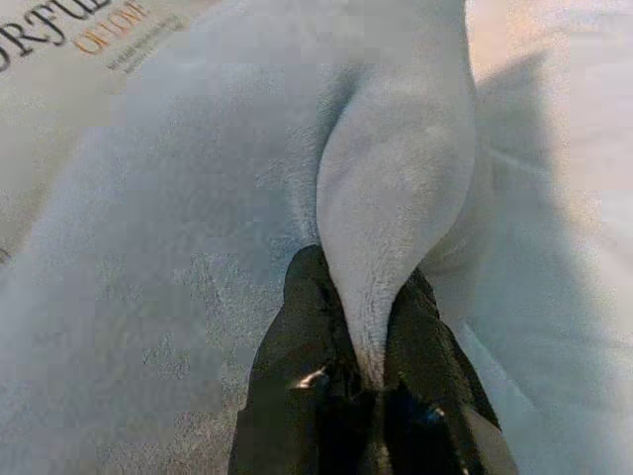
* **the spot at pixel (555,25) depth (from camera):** 309 mm
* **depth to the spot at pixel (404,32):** 125 mm
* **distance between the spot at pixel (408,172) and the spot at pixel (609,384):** 137 mm
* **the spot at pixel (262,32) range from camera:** 127 mm
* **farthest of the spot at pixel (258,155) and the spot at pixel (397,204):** The spot at pixel (258,155)
